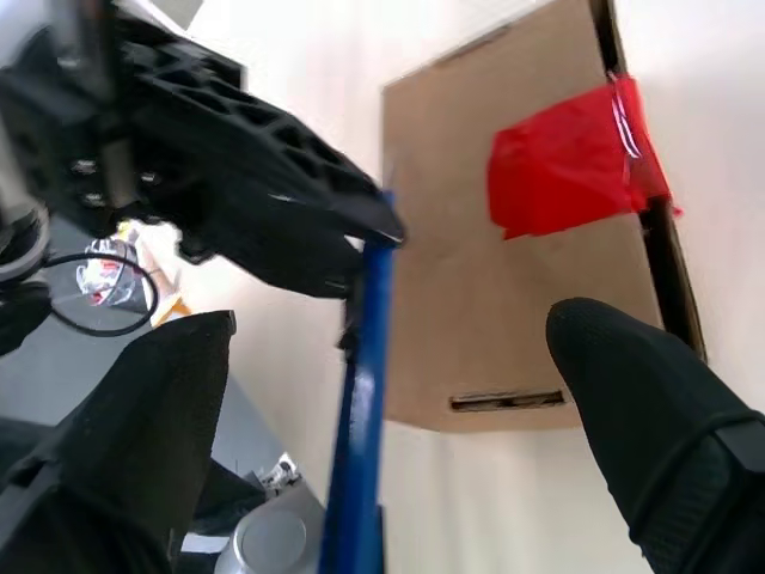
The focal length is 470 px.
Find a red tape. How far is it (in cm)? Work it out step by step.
Pixel: (568, 168)
Edges: (487, 179), (649, 137)
Size in the image = sqrt((649 - 487)^2 + (179 - 137)^2) = 167 px
Physical size ≈ 5.0 cm
Distance = focal length * physical size / size in the image = 470 * 5.0 / 167 = 14.1 cm
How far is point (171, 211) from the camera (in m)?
0.136
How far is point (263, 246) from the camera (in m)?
0.126
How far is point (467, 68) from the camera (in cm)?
18.8
